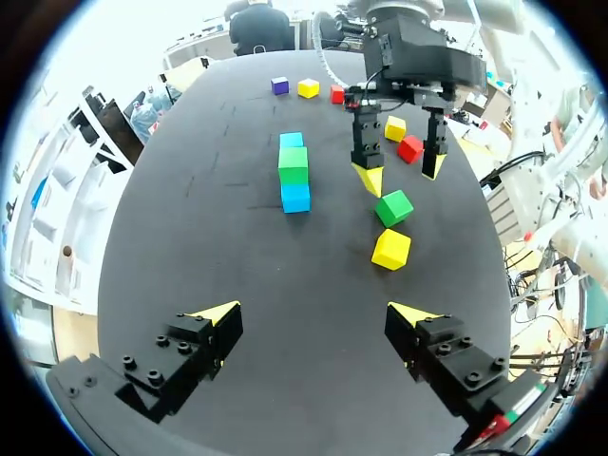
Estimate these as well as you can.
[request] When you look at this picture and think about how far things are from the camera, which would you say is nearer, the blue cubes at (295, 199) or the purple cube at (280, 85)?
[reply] The blue cubes
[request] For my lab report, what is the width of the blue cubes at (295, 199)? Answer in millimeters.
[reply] 31 millimeters
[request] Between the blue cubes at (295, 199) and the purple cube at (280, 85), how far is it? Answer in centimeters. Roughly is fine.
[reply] 29 centimeters
